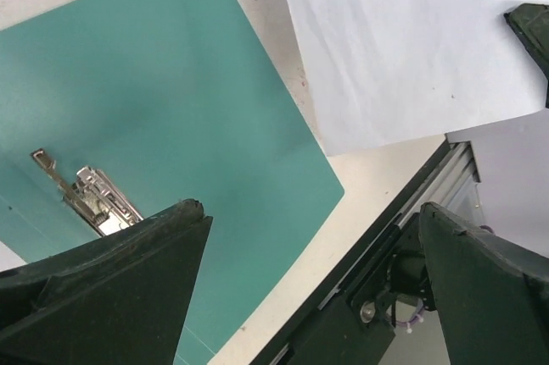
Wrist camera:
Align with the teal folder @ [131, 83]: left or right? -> left
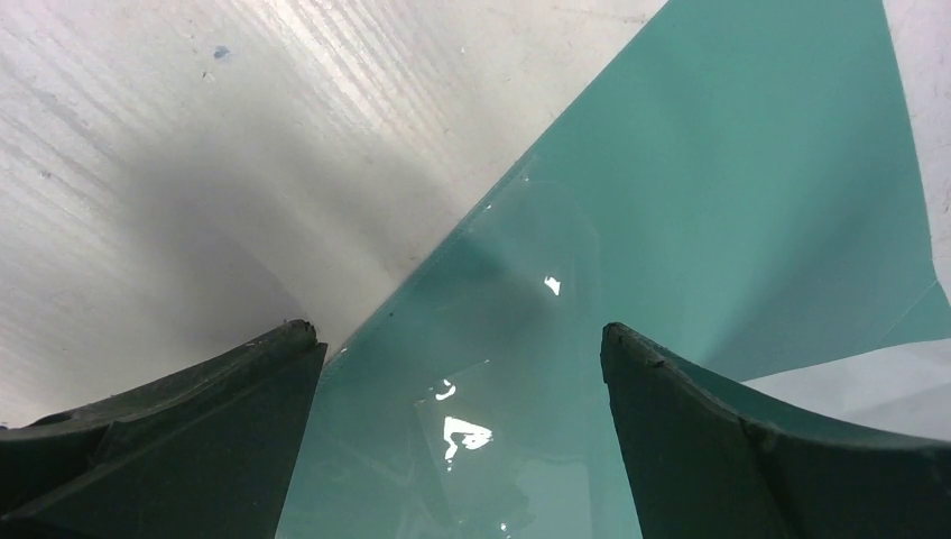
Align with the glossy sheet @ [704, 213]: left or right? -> right
